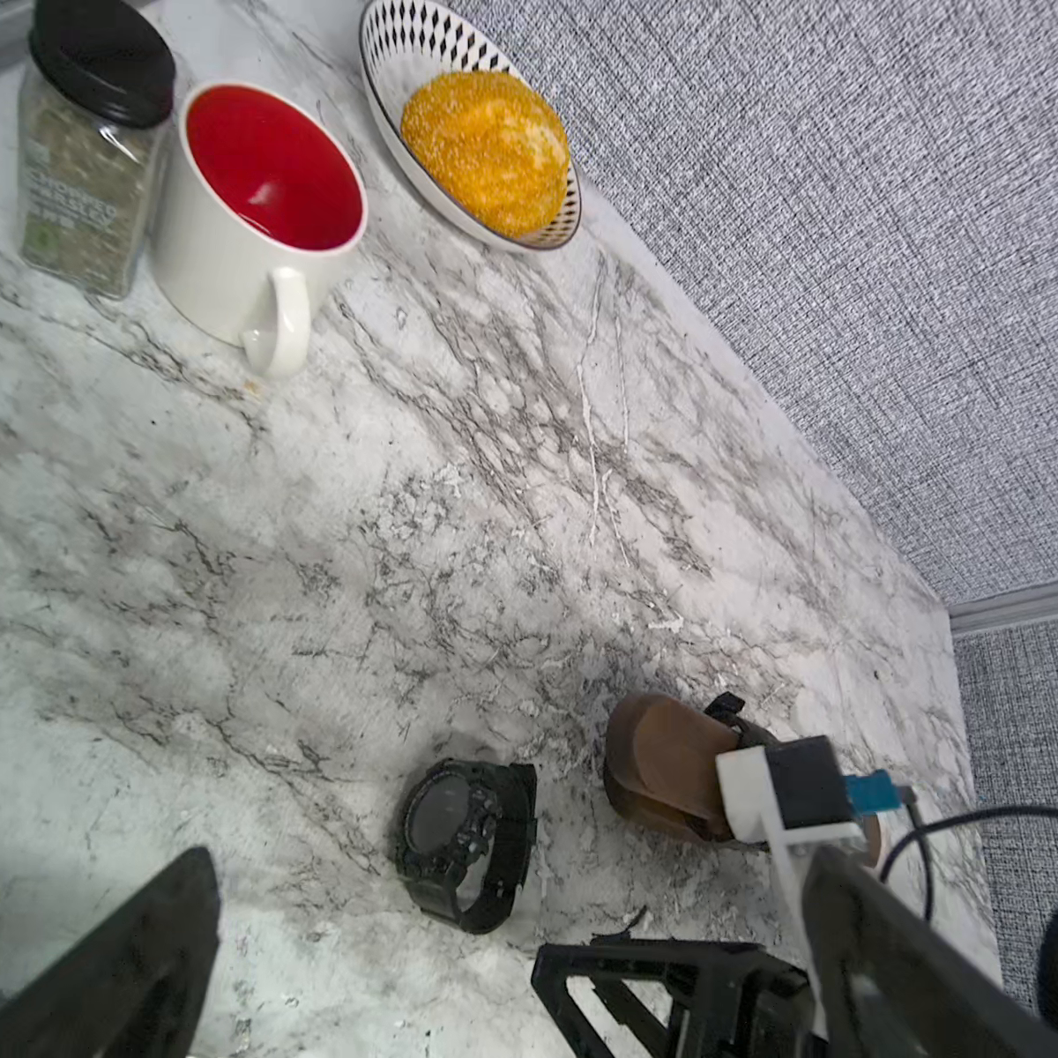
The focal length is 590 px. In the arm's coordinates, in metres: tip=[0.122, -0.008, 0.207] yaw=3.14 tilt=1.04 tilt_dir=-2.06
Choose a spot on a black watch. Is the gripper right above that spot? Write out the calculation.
Black watch: pixel (467, 809)
Where the gripper would land: (196, 834)
Offset right in the image: about 0.100 m
Offset up in the image: about 0.008 m
Image right, in the arm's axes = (cos(yaw), sin(yaw)) = (cos(3.14), sin(3.14)) = (-1.000, 0.002)
Image up, in the arm's axes = (-sin(yaw), cos(yaw)) = (-0.002, -1.000)
Move = offset right * image right + offset up * image up = 0.100 * (-1.000, 0.002) + 0.008 * (-0.002, -1.000) = (-0.100, -0.008) m
New position = tip + move = (0.122, -0.008) + (-0.100, -0.008) = (0.022, -0.016) m
Distance to move = sqrt((-0.100)^2 + (-0.008)^2) = 0.100 m
Lined up (within 0.02 m)? 0.100 >= 0.02, so no
